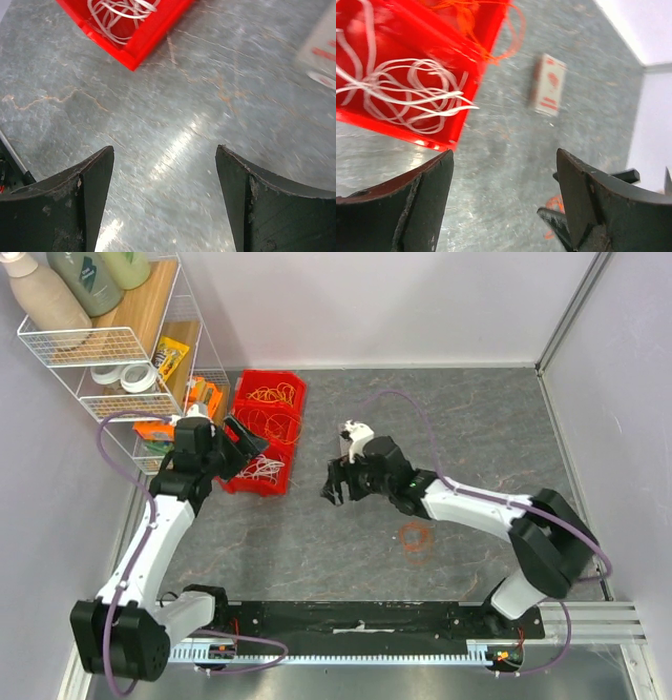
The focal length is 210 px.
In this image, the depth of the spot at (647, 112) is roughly 0.803 m.
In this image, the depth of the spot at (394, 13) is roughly 0.200 m.
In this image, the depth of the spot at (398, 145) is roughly 0.271 m.
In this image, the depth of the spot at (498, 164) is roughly 0.380 m.
